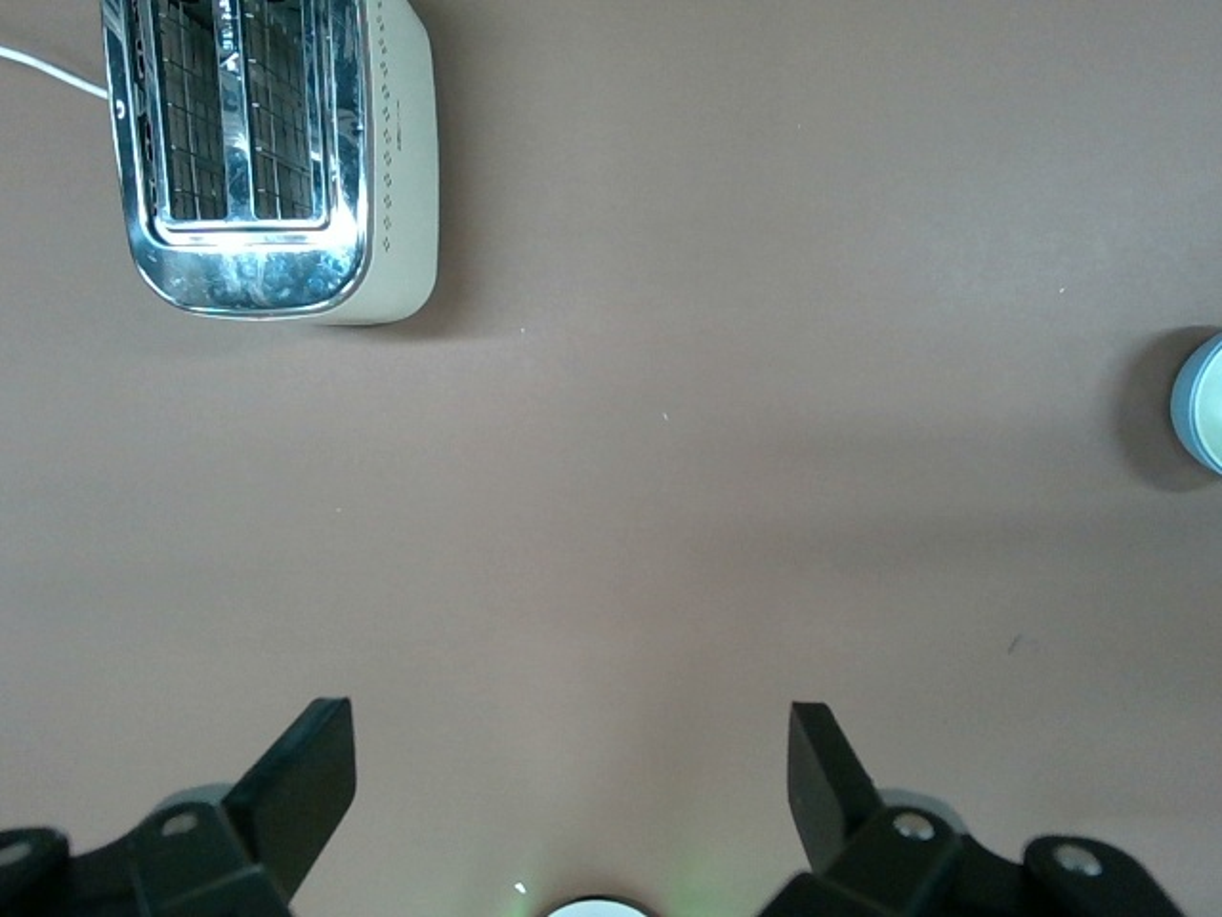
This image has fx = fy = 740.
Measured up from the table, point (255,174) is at 16 centimeters.
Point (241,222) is 17 centimeters above the table.
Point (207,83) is 13 centimeters above the table.
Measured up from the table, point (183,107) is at 15 centimeters.
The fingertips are 47 centimeters off the table.
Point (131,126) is 17 centimeters above the table.
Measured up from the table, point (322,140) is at 17 centimeters.
